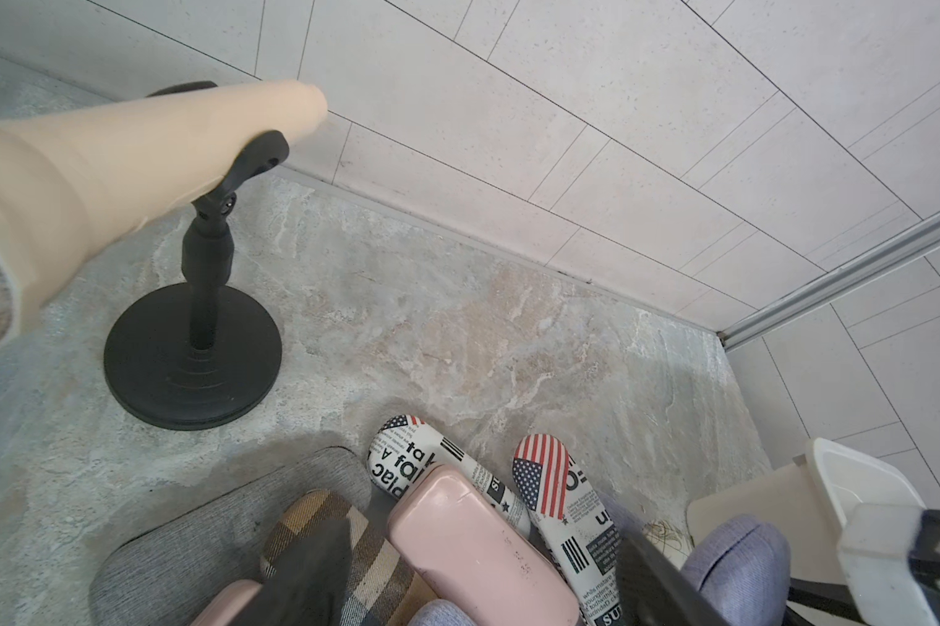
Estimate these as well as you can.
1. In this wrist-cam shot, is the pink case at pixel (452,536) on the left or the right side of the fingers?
left
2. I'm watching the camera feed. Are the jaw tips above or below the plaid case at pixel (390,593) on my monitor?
above
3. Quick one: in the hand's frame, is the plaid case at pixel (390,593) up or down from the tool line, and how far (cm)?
19.5cm down
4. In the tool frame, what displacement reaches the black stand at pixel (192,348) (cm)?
21.8cm to the left; 8.2cm down; 19.5cm forward
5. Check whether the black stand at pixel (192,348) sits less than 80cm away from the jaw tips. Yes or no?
yes
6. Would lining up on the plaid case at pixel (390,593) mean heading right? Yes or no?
no
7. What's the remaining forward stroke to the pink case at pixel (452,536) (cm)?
approximately 13.7cm
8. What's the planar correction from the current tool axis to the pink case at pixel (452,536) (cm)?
2.6cm to the left; 19.9cm down
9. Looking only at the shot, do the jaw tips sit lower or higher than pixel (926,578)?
higher
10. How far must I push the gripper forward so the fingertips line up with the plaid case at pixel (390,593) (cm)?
approximately 9.6cm
